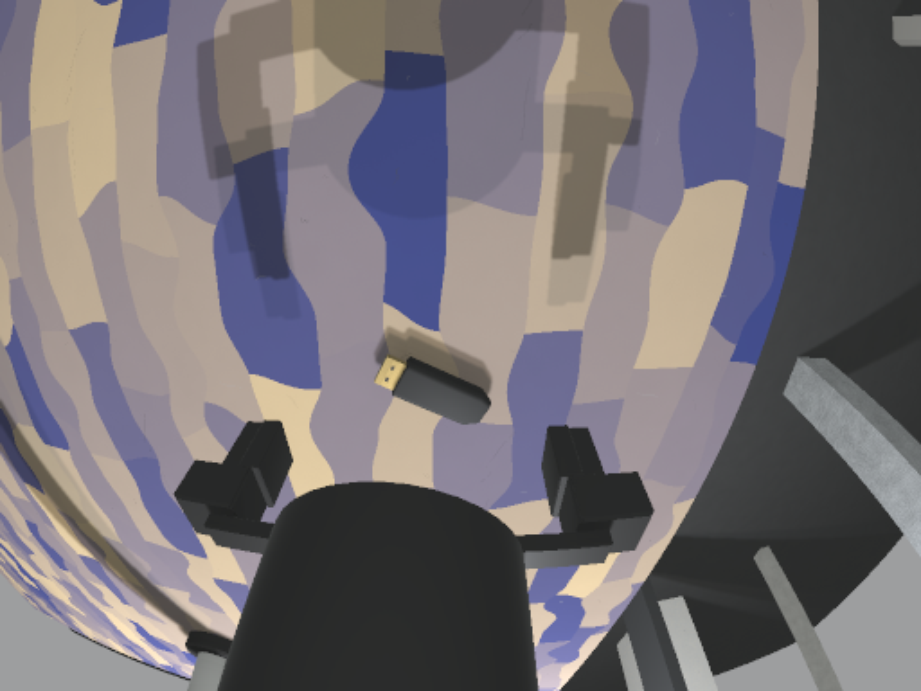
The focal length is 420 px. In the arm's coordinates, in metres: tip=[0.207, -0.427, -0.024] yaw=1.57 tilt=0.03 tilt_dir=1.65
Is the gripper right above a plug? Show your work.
Plug: at (434, 389)
Where the gripper would land: (416, 398)
Offset right in the image ≈ 0.008 m
Offset up in the image ≈ 0.005 m
Image right, in the arm's axes = (cos(yaw), sin(yaw)) = (cos(1.57), sin(1.57)) = (0.001, 1.000)
Image up, in the arm's axes = (-sin(yaw), cos(yaw)) = (-1.000, 0.001)
Move = offset right × image right + offset up × image up = 0.008 × (0.001, 1.000) + 0.005 × (-1.000, 0.001) = (-0.005, 0.008) m
Goal = tip + move = (0.207, -0.427) + (-0.005, 0.008) = (0.202, -0.419) m
Length of the move = √((-0.005)² + 0.008²) = 0.009 m
Lined up (within 0.02 m)? 0.009 < 0.02, so yes
